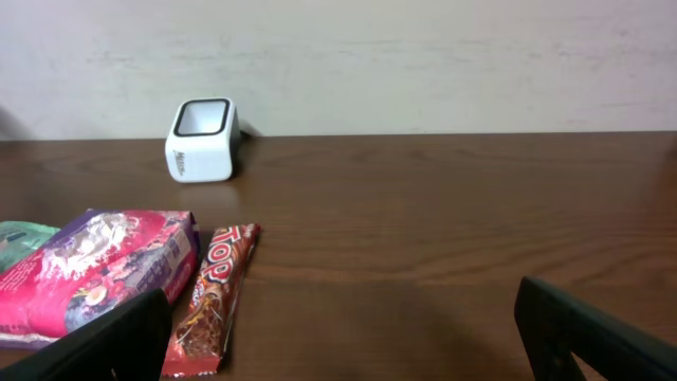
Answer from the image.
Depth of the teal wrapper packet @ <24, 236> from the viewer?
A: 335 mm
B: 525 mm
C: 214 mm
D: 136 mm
A: 335 mm
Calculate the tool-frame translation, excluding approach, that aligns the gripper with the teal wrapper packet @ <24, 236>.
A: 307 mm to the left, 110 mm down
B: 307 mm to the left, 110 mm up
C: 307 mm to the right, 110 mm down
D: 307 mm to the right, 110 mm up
A: 307 mm to the left, 110 mm down
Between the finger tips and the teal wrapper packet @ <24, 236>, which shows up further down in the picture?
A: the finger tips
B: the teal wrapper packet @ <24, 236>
A: the finger tips
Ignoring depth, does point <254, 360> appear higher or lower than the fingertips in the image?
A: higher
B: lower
B: lower
